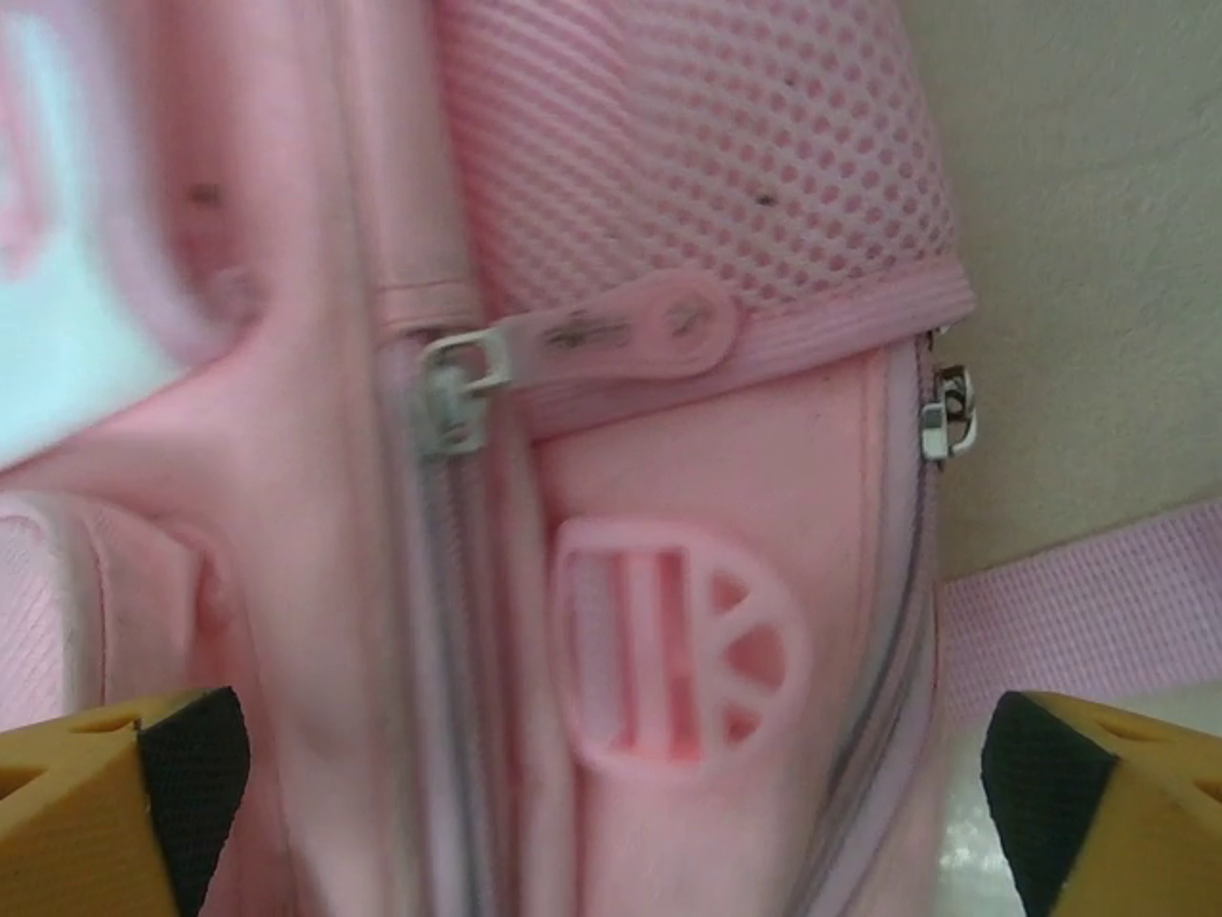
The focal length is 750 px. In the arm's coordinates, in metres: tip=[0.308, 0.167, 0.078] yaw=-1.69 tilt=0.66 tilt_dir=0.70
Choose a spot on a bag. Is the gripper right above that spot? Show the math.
Bag: pixel (545, 554)
Where the gripper would land: (657, 693)
Offset right in the picture ≈ -0.018 m
Offset up in the picture ≈ 0.018 m
Picture right, in the arm's axes = (cos(yaw), sin(yaw)) = (cos(-1.69), sin(-1.69)) = (-0.119, -0.993)
Picture up, in the arm's axes = (-sin(yaw), cos(yaw)) = (0.993, -0.119)
Move = offset right × picture right + offset up × picture up = -0.018 × (-0.119, -0.993) + 0.018 × (0.993, -0.119) = (0.020, 0.016) m
New position = tip + move = (0.308, 0.167) + (0.020, 0.016) = (0.328, 0.183) m
Length of the move = √(0.020² + 0.016²) = 0.026 m
Lined up (within 0.02 m)? 0.026 ≥ 0.02, so no
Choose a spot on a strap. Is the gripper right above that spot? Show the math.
Strap: pixel (1110, 616)
Where the gripper would land: (657, 693)
Offset right in the picture ≈ 0.057 m
Offset up in the picture ≈ 0.006 m
Picture right, in the arm's axes = (cos(yaw), sin(yaw)) = (cos(-1.69), sin(-1.69)) = (-0.119, -0.993)
Picture up, in the arm's axes = (-sin(yaw), cos(yaw)) = (0.993, -0.119)
Move = offset right × picture right + offset up × picture up = 0.057 × (-0.119, -0.993) + 0.006 × (0.993, -0.119) = (-0.001, -0.057) m
New position = tip + move = (0.308, 0.167) + (-0.001, -0.057) = (0.307, 0.110) m
Length of the move = √((-0.001)² + (-0.057)²) = 0.057 m
Lined up (within 0.02 m)? 0.057 ≥ 0.02, so no
